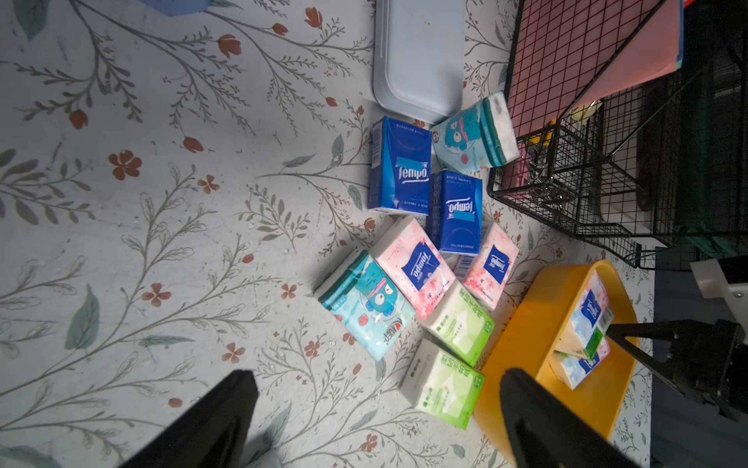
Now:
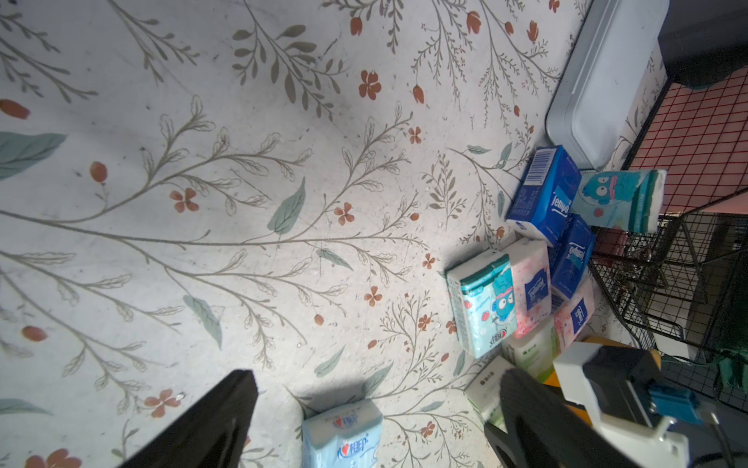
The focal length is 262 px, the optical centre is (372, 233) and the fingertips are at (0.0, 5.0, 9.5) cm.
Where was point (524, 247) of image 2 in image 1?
[395, 229]
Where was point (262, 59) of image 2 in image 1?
out of view
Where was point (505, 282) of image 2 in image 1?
[372, 278]
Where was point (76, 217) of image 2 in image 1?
out of view
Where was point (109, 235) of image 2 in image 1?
out of view
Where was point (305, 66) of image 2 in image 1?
[34, 184]
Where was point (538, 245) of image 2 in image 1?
[406, 222]
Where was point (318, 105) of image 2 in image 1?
[69, 212]
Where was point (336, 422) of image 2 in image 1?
out of view
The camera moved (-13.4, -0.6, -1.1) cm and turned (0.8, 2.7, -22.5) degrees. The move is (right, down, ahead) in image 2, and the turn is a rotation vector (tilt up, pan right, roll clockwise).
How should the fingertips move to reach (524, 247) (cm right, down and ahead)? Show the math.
Same point in image 1: (395, 229)
Lens distortion: small
Corrected for the turn = (395, 229) rotated by (-0.8, -2.7, 22.5) degrees = (382, 239)
Shift in x = 382 - 524 = -142 px
Pixels from centre = 382 - 372 = 10 px
Depth = (focal length × move right - pixels from centre × move ahead) / shift = (262 × (-13.4) - 10 × (-1.1)) / (-142) = (-3510.8 - (-11)) / (-142) = -3499.8 / (-142) = 24.6 cm
Right of the camera = (x - centre x) × depth / focal length = (524 - 372) × 24.6 / 262 = 14.3 cm
Down from the camera = (y - centre y) × depth / focal length = (247 - 233) × 24.6 / 262 = 1.3 cm
Offset = (right, down, depth) - fingertips = (14.3, 1.3, 24.6) - (0.0, 5.0, 9.5) = (14.3, -3.7, 15.1) cm
If I closed now, would that point be between the fingertips? no
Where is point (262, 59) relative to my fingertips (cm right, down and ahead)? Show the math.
Same point in image 1: out of view, so can't triangulate
Depth by eye ≈ 14.0 cm
Right of the camera ≈ -5.9 cm
Down from the camera ≈ -8.7 cm
Offset = (right, down, depth) - fingertips = (-5.9, -8.7, 14.0) - (0.0, 5.0, 9.5) = (-5.9, -13.7, 4.5) cm
If I closed now, would that point be between the fingertips? no
